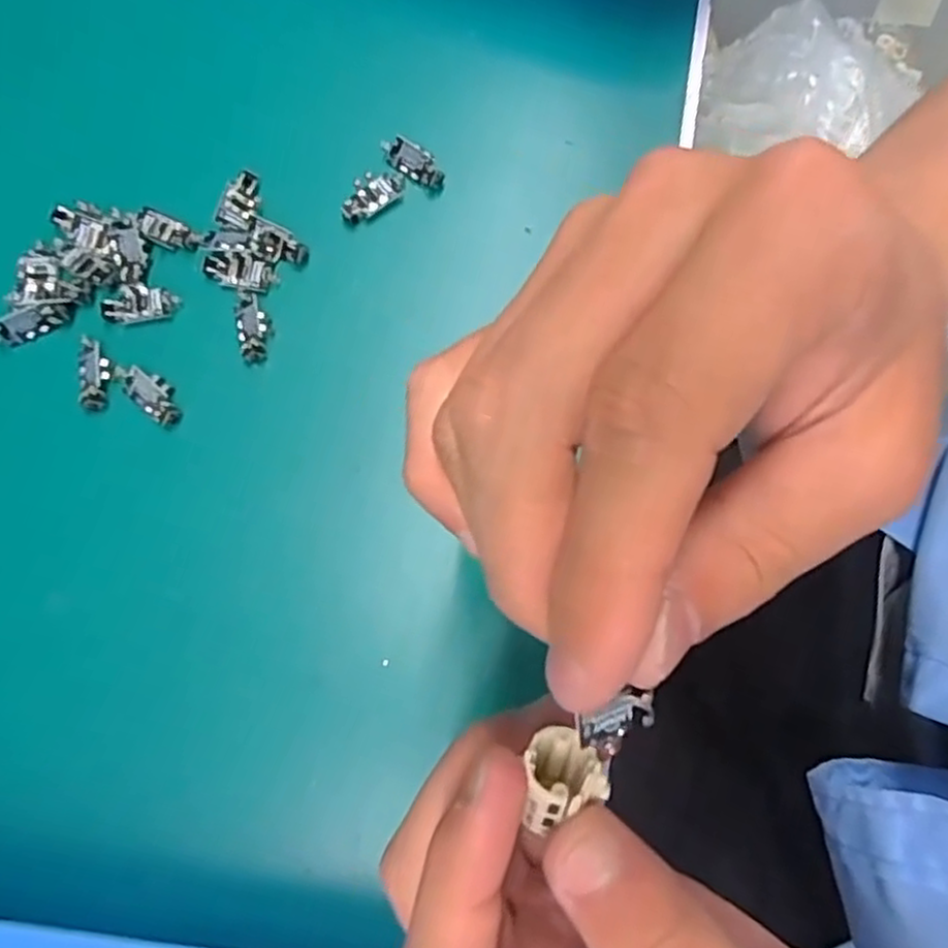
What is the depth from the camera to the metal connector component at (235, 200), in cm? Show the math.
Edge pixels: (243, 170), (243, 230)
True size across the line of sight ≈ 2.2 cm
Size in pixels = 230 − 170 = 60 px
Focal length ≈ 750 px
Distance from the camera = focal length × true size / size in pixels = 750 × 2.2 / 60 = 27.5 cm
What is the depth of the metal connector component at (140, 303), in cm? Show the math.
Edge pixels: (99, 309), (179, 298)
True size across the line of sight ≈ 2.9 cm
Size in pixels = √((179 − 99)² + (309 − 298)²) = 81 px
Distance from the camera = focal length × true size / size in pixels = 750 × 2.9 / 81 = 26.9 cm
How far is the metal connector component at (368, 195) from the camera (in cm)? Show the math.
Edge pixels: (342, 218), (402, 178)
True size across the line of sight ≈ 2.7 cm
Size in pixels = √((402 − 342)² + (218 − 178)²) = 72 px
Distance from the camera = focal length × true size / size in pixels = 750 × 2.7 / 72 = 28.1 cm
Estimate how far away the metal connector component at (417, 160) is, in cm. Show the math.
Edge pixels: (383, 144), (443, 187)
True size across the line of sight ≈ 2.8 cm
Size in pixels = √((443 − 383)² + (187 − 144)²) = 74 px
Distance from the camera = focal length × true size / size in pixels = 750 × 2.8 / 74 = 28.4 cm
